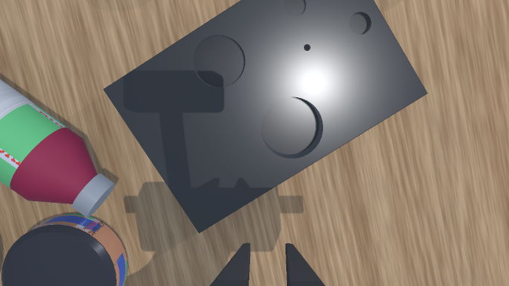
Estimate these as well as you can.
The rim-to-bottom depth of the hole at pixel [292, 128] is 1.8 cm.
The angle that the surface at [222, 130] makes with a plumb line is 90 deg.
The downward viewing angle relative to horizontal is 82 deg.
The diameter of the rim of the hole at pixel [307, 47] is 0.5 cm.
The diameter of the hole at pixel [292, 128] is 4.5 cm.
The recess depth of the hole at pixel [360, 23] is 0.8 cm.
